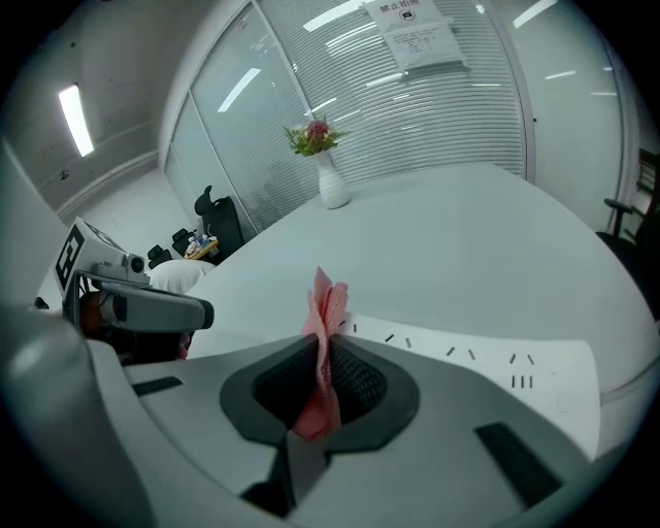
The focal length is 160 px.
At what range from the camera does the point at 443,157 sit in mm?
586

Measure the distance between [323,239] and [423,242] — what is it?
8.69 inches

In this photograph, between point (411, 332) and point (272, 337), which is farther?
point (272, 337)

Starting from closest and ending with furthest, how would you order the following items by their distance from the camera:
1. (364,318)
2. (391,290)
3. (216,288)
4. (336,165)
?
1. (364,318)
2. (391,290)
3. (216,288)
4. (336,165)

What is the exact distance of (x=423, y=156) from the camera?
63.3 centimetres

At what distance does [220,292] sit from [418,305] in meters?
0.435

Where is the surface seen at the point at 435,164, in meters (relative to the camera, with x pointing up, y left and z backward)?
(0.483, -0.556, -0.625)

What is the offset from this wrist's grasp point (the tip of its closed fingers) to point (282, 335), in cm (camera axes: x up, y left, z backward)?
(-4.5, 5.0, -7.7)

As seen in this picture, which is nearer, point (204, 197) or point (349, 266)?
point (349, 266)

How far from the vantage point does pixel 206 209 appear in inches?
40.43

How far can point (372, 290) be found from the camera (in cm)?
19.1

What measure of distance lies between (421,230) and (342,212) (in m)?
0.286

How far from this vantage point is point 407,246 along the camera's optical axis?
232 millimetres

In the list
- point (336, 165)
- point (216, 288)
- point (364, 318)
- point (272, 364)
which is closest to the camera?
point (272, 364)

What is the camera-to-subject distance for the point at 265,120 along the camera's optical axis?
2.877 feet

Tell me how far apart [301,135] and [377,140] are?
0.501 m

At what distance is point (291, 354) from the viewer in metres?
0.073

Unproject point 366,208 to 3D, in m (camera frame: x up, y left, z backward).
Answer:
(0.150, -0.119, -0.442)

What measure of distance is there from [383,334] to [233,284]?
1.253 ft

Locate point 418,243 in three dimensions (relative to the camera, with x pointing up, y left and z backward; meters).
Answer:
(0.025, -0.146, -0.227)

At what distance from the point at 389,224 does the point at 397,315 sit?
218mm

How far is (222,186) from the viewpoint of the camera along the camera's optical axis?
1535 millimetres

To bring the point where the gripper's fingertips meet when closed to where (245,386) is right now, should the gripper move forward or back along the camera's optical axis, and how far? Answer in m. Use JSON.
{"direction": "back", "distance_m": 0.062}

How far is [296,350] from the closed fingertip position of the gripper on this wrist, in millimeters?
31

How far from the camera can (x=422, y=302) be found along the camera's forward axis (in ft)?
0.486

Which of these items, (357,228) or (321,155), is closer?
(357,228)

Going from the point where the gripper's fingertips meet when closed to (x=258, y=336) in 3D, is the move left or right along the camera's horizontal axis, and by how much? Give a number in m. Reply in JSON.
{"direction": "left", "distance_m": 0.088}
